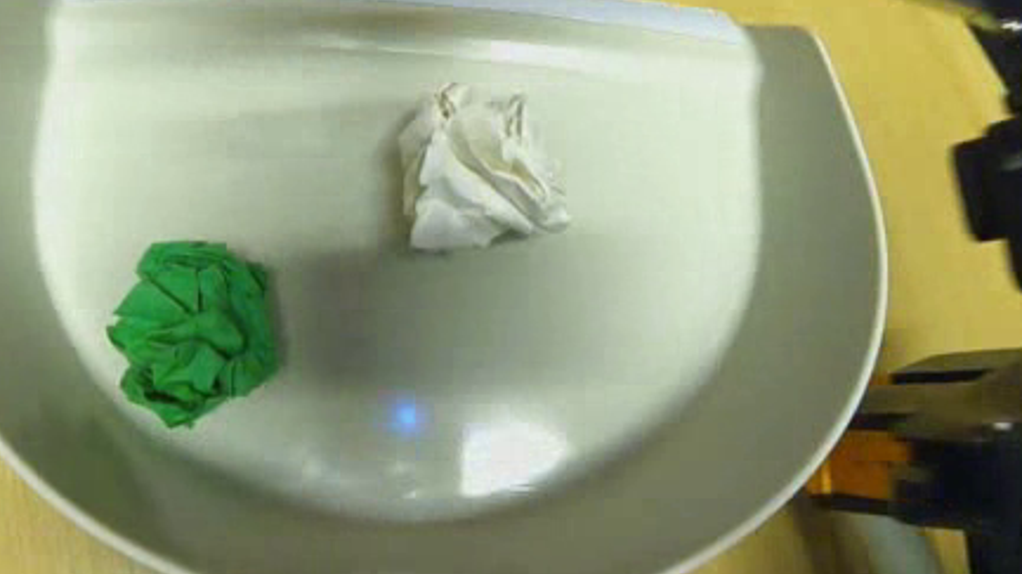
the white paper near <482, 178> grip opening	3.2 centimeters
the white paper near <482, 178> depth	16.3 centimeters
